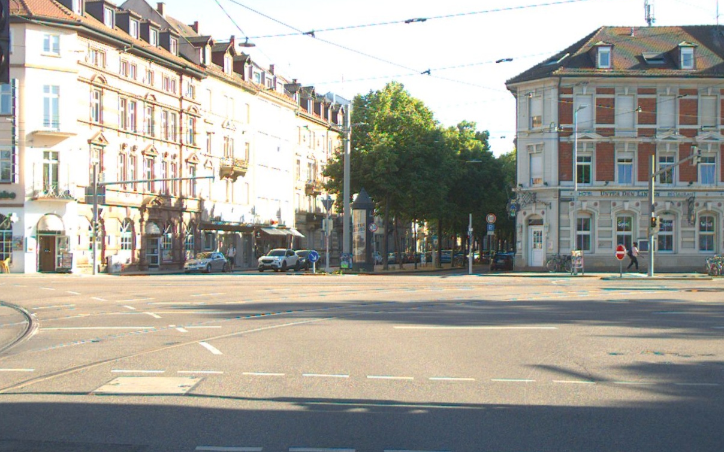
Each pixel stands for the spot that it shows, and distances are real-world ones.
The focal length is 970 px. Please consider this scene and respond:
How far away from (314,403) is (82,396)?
7.01 feet

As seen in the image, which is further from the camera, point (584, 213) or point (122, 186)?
point (122, 186)

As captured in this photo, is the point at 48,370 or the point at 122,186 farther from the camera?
the point at 122,186

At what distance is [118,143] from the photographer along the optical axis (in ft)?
211

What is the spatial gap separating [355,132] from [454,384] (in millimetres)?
59157

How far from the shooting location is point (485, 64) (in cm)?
2293

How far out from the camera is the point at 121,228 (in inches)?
2546

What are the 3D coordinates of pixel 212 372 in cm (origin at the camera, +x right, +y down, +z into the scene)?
(-166, 155, 1072)

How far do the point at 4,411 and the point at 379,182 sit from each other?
205 ft

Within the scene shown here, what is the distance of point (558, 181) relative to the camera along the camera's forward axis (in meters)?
58.0

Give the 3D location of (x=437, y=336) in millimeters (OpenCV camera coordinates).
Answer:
(1179, 1641, 15071)

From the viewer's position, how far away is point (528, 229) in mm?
59682

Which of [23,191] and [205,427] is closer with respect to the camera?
[205,427]

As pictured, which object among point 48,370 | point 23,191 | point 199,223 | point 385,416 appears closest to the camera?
point 385,416

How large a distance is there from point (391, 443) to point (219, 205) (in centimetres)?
7353

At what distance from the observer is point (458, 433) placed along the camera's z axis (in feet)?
25.2

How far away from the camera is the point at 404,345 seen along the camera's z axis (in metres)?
14.0

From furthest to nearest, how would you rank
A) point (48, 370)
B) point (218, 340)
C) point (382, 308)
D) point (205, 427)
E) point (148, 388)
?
point (382, 308) → point (218, 340) → point (48, 370) → point (148, 388) → point (205, 427)

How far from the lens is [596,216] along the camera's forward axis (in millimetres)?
58027

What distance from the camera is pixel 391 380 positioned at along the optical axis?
34.3 feet

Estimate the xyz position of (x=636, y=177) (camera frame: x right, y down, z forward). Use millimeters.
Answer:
(16435, -2758, 58094)

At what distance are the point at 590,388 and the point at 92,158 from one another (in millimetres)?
54441

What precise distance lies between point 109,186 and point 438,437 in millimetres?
57766
